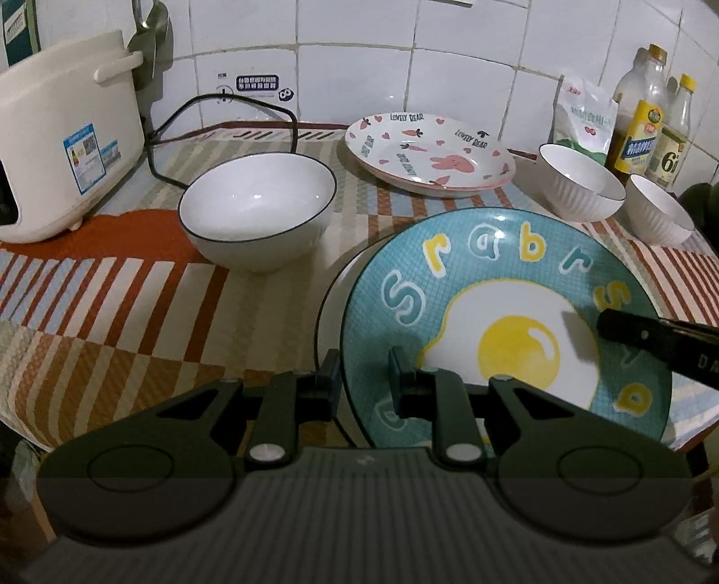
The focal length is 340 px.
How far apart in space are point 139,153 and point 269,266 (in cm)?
32.1

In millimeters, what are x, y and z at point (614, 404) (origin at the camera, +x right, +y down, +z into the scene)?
(147, 74, 143)

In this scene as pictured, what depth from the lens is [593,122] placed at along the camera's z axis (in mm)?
384

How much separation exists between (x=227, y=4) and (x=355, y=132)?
0.262 m

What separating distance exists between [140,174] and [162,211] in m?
0.122

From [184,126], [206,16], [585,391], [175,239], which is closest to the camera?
[585,391]

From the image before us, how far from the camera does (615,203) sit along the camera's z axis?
27.3 centimetres

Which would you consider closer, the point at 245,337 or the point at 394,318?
the point at 394,318

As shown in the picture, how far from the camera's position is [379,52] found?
1.214ft

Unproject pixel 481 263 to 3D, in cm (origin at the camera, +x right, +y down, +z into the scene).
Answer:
(7.9, -0.9, 21.2)

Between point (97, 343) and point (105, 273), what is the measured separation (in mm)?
78

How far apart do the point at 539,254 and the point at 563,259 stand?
18mm

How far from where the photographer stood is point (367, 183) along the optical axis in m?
0.348

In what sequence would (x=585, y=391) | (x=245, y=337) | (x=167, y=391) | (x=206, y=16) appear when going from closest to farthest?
(x=585, y=391) < (x=167, y=391) < (x=245, y=337) < (x=206, y=16)

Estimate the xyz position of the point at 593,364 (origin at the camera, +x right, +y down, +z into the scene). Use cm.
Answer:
(14.2, 5.4, 16.6)

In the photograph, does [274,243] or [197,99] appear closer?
[274,243]

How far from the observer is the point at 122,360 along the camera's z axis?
0.190 metres

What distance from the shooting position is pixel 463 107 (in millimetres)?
425

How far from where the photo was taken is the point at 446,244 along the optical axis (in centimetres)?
20.9

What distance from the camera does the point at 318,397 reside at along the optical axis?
9.7cm

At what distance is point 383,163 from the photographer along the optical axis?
0.368 m

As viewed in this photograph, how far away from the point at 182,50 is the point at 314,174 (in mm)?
334

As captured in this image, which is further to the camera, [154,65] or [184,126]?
[184,126]
